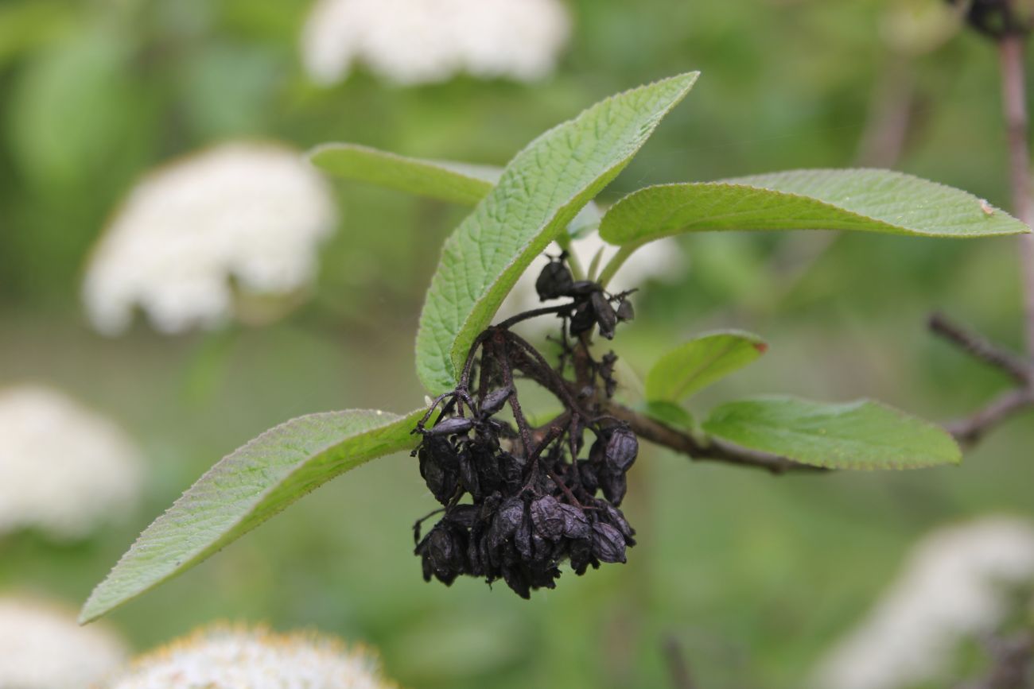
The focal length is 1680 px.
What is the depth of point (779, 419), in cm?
28.3
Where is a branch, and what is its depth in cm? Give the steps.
Position in the image: (703, 445)
Endpoints: (604, 412), (826, 470)
Size in pixels = sqrt((826 - 604)^2 + (470 - 412)^2) = 229 px
True size: about 4.0 cm
Distance = focal length * true size / size in pixels = 1680 * 4.0 / 229 = 29.3 cm
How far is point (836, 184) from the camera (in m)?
0.262
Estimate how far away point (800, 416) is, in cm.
28.3
